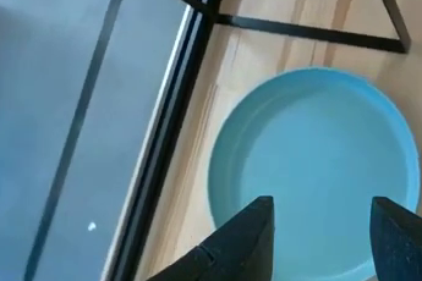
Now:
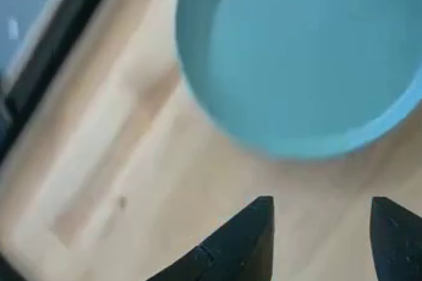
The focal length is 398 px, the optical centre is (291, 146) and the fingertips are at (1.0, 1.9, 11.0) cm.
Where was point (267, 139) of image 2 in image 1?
[297, 277]
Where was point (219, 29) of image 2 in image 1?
[244, 190]
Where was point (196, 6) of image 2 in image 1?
[224, 175]
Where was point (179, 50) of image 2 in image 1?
[212, 212]
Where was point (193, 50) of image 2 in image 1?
[228, 213]
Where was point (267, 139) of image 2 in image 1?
[297, 277]
